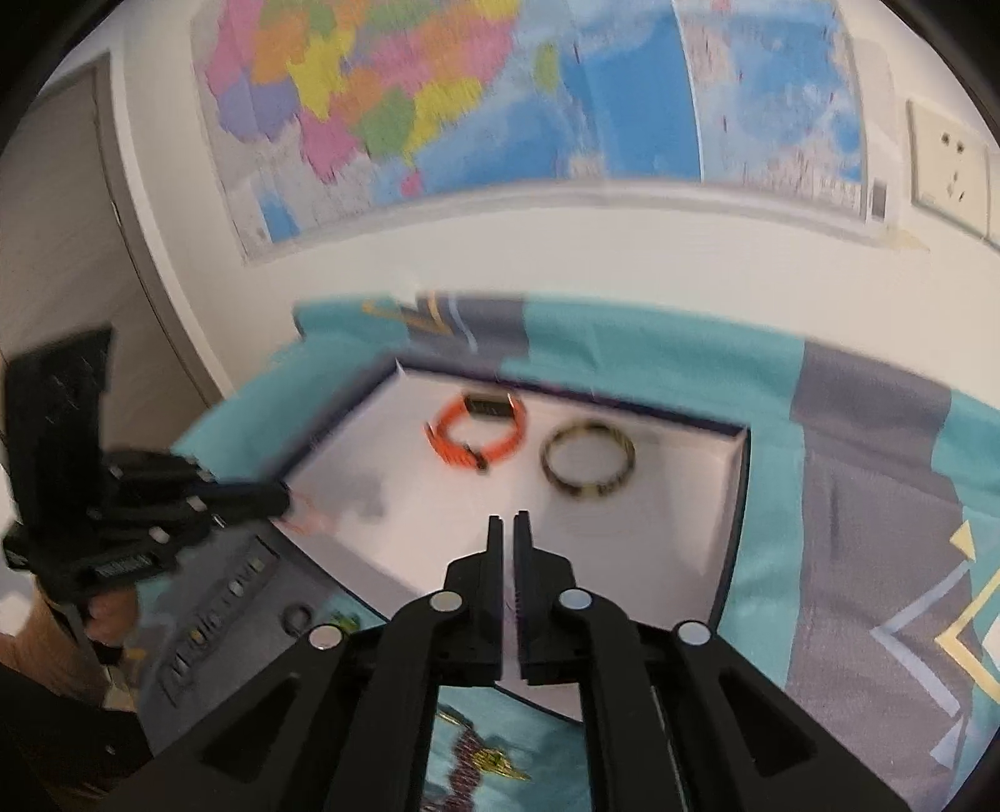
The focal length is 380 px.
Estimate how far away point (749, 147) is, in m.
0.17
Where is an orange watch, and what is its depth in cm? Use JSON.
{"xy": [494, 407], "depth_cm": 28.5}
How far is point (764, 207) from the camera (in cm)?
19.5
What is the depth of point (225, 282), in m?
0.72
